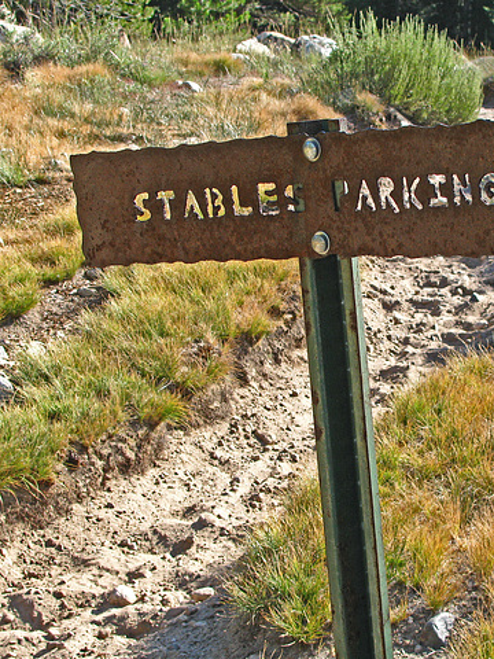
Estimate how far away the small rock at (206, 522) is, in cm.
351.0
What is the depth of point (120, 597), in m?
3.025
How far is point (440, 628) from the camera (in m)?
2.463
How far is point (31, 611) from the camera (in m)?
3.020
